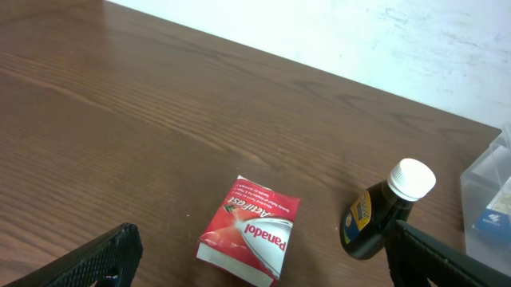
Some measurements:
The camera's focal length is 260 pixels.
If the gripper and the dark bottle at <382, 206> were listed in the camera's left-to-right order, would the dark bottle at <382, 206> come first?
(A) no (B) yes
A

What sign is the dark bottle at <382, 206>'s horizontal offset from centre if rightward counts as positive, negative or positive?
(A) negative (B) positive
B

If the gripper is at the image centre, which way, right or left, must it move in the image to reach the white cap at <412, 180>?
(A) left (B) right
B

